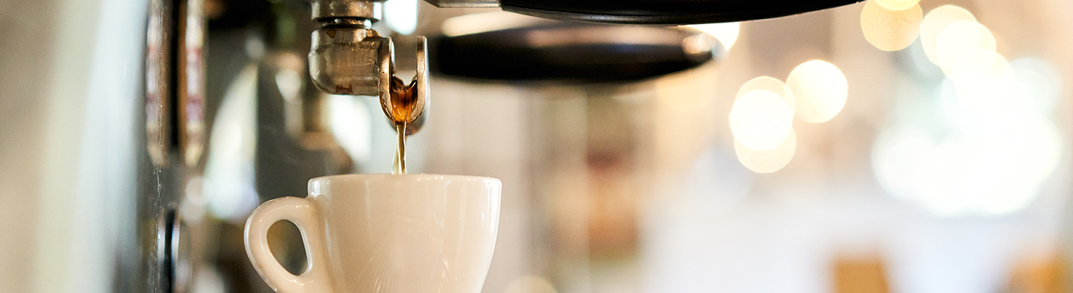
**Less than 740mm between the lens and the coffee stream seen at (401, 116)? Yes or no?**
Yes.

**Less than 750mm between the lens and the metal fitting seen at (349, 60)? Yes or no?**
Yes.

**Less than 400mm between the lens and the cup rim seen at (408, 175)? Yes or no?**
Yes.

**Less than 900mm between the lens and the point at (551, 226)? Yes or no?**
Yes.

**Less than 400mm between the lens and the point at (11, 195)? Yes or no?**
Yes.

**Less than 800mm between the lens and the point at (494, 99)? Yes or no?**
Yes.

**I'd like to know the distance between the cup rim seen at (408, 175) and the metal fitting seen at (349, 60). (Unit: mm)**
62

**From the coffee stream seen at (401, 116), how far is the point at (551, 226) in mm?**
136

